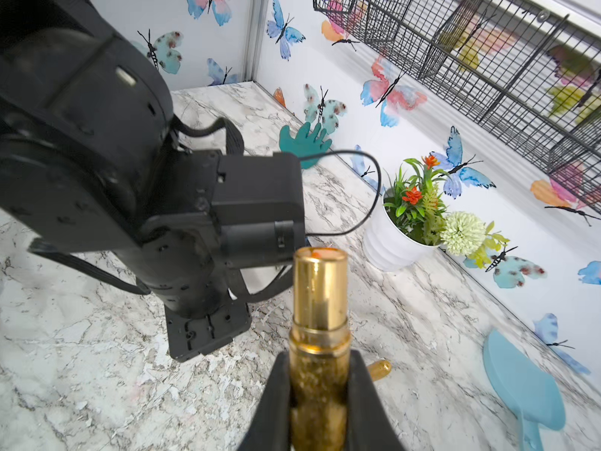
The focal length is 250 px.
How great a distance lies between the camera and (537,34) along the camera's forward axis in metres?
0.352

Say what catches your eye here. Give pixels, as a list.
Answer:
- lipstick [319,297]

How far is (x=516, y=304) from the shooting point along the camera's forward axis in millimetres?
543

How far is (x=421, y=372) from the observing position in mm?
394

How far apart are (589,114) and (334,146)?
486mm

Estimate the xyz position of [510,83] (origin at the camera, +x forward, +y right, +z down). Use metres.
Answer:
(0.391, 0.341, -0.215)

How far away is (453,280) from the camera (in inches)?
21.08

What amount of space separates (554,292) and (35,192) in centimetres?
73.4

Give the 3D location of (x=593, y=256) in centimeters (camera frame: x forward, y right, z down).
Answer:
(42.8, 52.6, 5.2)

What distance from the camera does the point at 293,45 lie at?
0.670 metres

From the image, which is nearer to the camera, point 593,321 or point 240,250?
point 240,250

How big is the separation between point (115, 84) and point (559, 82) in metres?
0.567

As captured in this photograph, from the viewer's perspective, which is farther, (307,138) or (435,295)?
(307,138)

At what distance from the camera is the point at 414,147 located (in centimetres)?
56.4

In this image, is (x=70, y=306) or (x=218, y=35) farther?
(x=218, y=35)

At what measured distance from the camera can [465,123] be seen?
1.582 feet

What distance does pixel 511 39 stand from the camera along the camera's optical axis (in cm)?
38.2

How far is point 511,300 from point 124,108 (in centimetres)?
73.1
